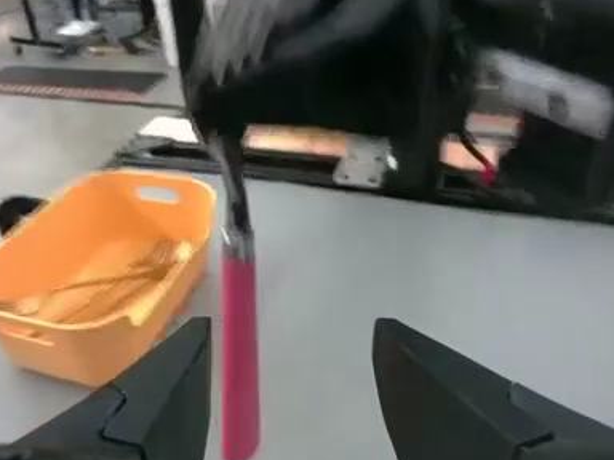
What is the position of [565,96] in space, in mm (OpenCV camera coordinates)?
(71, -37, 154)

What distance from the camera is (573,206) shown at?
0.532 ft

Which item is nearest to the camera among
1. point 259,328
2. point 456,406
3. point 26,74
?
point 456,406

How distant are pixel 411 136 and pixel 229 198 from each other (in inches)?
2.63

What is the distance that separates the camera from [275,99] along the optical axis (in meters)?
0.16

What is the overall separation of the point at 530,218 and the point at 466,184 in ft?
0.24

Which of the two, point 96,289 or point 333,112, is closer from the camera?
point 333,112

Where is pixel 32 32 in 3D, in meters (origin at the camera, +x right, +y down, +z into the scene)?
(-2.455, -1.774, 4.425)

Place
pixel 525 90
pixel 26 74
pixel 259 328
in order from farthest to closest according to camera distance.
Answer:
pixel 26 74 > pixel 259 328 > pixel 525 90

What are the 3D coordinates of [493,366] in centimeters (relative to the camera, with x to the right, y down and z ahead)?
(13.7, 10.2, 39.8)

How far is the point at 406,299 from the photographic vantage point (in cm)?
45.6

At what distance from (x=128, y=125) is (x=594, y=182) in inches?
124.50

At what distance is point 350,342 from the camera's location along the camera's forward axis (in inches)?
16.28

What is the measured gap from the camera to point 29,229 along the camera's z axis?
1.370ft

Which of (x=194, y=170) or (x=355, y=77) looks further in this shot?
(x=194, y=170)

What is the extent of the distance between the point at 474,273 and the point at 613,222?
0.17 metres

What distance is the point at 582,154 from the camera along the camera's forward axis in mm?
160

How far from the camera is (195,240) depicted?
50.8 cm

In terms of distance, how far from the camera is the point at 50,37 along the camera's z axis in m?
4.41

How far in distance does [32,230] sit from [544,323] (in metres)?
0.43

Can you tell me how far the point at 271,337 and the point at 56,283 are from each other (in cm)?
19.5

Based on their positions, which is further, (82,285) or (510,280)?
(510,280)

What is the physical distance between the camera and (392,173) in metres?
0.60
